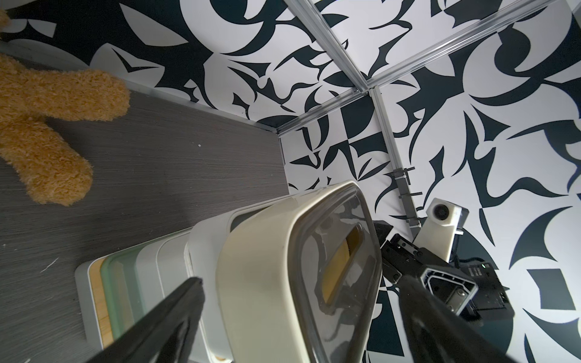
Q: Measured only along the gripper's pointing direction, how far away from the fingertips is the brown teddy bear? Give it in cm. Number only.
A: 25.3
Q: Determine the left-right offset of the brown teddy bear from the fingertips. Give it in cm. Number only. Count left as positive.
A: 31.0
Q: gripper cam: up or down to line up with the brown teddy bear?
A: up
